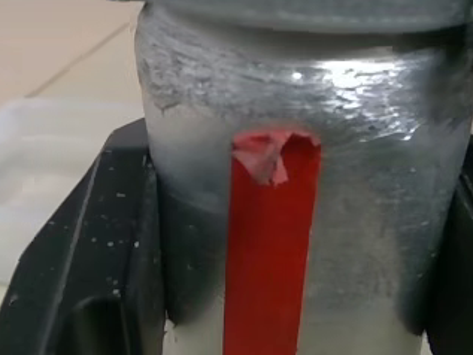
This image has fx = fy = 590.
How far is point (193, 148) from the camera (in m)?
0.067
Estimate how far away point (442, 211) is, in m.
0.070
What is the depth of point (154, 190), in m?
0.075
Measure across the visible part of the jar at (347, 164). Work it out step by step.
True size ~ 3.7 cm
Opposite edges: (154, 164), (460, 164)
Size in the image = 460 - 154 = 306 px
